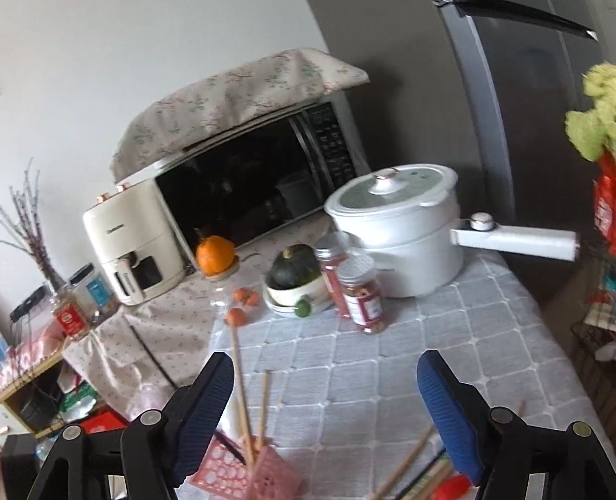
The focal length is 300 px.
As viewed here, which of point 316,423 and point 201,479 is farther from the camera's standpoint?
point 316,423

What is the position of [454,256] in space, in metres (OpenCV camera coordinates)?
(0.243, 0.008, 0.465)

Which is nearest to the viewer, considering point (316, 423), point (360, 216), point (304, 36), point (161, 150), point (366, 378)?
point (316, 423)

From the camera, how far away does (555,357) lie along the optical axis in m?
0.271

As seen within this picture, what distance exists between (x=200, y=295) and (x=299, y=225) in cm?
30.7

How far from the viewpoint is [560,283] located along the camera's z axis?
2.174 ft

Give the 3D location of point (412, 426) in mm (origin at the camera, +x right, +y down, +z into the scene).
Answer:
(120, 204, 294)

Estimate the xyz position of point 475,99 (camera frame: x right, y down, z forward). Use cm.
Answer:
(31.1, -29.6, 46.3)

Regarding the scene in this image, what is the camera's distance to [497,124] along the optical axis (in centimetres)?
44.5

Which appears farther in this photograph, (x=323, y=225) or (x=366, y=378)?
(x=323, y=225)

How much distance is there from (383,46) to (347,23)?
0.563 ft

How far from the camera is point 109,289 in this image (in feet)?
2.341

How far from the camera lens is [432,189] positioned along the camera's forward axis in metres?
0.424

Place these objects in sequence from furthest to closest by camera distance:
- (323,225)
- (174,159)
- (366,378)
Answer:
(323,225), (174,159), (366,378)

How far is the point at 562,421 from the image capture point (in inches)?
7.80

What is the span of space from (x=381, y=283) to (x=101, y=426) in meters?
1.107

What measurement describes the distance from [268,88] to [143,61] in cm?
53.7

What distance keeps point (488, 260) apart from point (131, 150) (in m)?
0.722

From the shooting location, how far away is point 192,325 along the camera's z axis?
29.31 inches

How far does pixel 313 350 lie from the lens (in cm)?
47.6

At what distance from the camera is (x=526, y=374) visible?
27.7 centimetres

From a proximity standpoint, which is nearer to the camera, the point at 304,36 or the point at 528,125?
the point at 528,125

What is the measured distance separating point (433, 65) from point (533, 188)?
0.336 meters
